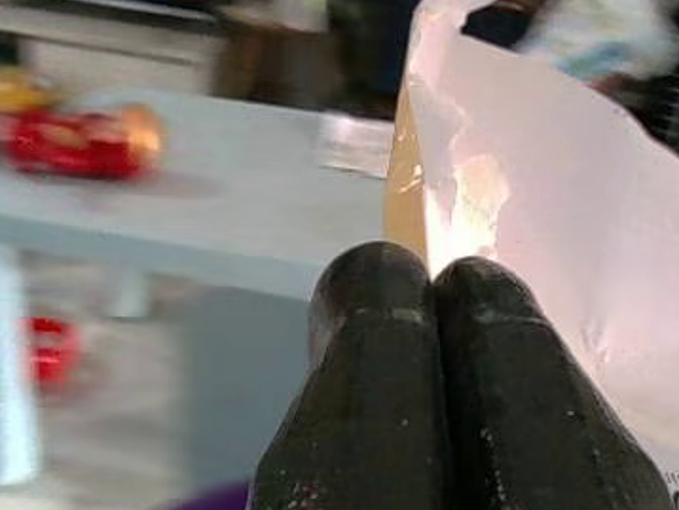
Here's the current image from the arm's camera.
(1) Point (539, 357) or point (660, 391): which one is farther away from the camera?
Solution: Point (660, 391).
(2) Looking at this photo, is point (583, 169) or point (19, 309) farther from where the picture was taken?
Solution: Point (19, 309).
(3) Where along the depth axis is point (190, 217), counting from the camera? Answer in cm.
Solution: 97 cm.
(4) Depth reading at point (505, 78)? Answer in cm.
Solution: 15 cm.
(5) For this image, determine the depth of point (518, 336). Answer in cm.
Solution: 7 cm.
